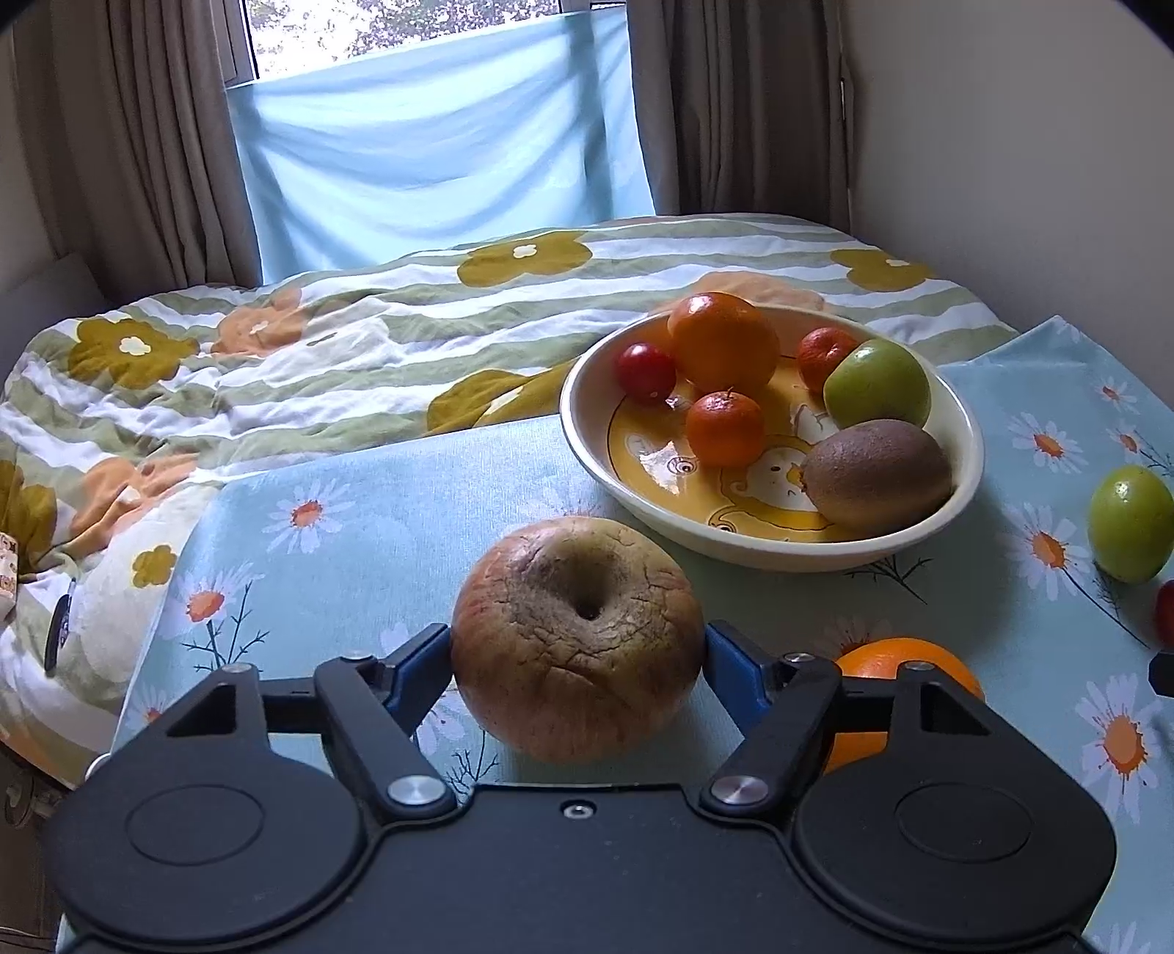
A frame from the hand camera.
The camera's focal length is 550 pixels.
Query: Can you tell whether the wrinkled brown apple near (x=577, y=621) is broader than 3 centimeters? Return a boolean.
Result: true
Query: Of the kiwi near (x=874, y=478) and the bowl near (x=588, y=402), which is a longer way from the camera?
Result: the bowl
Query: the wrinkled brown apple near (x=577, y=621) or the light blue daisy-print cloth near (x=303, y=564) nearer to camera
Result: the wrinkled brown apple
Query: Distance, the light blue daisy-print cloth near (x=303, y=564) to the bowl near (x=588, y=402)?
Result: roughly 15.8 centimeters
